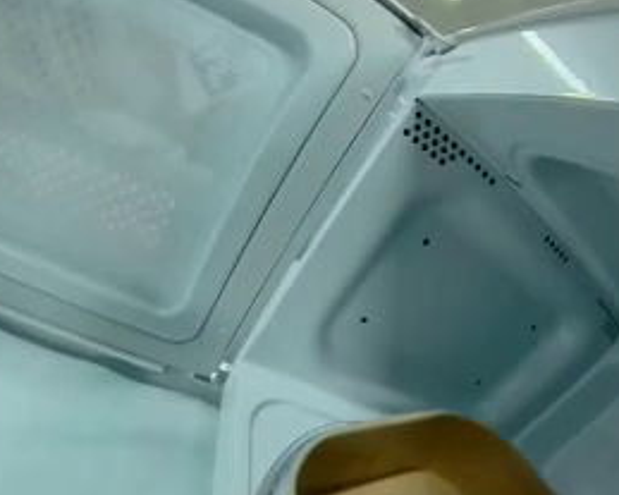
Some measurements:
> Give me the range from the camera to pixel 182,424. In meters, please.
0.204 m.
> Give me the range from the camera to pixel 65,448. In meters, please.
0.148 m.
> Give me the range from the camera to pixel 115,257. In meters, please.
0.195 m.
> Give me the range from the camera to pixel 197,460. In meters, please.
0.185 m.
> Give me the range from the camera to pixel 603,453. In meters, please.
0.210 m.
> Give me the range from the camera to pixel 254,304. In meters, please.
0.214 m.
